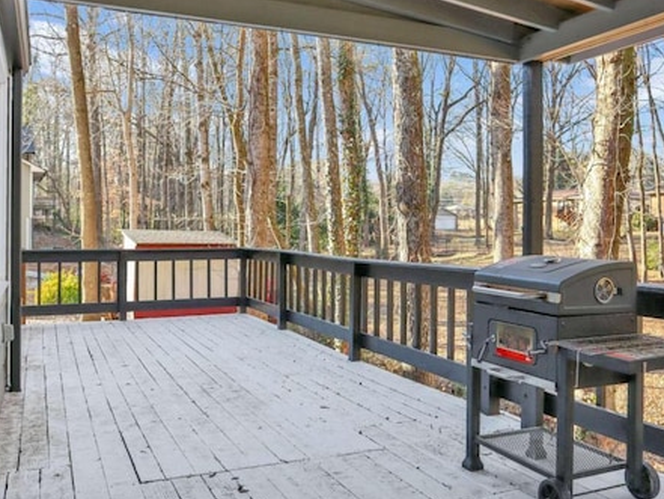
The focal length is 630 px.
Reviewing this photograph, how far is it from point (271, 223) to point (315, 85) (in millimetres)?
8483

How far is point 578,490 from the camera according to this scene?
9.01ft

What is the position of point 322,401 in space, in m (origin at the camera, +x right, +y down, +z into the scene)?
(-0.06, 1.04, 4.33)

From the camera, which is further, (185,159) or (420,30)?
(185,159)

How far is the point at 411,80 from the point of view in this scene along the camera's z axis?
763 cm

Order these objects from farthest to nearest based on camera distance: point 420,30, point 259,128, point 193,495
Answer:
point 259,128 → point 420,30 → point 193,495

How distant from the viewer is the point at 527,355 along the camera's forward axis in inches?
103

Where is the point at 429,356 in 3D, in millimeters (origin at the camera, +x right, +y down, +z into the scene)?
(713, 777, 4545)

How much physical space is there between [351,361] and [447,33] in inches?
119

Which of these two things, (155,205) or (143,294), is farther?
(155,205)

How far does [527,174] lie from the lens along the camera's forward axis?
372 cm

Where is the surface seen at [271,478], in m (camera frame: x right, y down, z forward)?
(-0.28, 1.08, 2.98)

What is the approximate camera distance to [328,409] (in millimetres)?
4138

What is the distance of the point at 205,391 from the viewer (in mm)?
4657

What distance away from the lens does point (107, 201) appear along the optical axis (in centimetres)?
2258

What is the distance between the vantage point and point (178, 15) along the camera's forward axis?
3.01 meters

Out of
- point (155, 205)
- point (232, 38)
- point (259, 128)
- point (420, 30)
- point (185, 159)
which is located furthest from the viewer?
point (155, 205)

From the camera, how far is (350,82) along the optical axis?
10.2 m

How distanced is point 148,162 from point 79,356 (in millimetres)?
19247

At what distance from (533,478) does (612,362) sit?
94 cm

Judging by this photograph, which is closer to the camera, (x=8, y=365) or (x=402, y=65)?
(x=8, y=365)

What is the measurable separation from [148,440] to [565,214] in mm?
10545

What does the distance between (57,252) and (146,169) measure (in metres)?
17.1
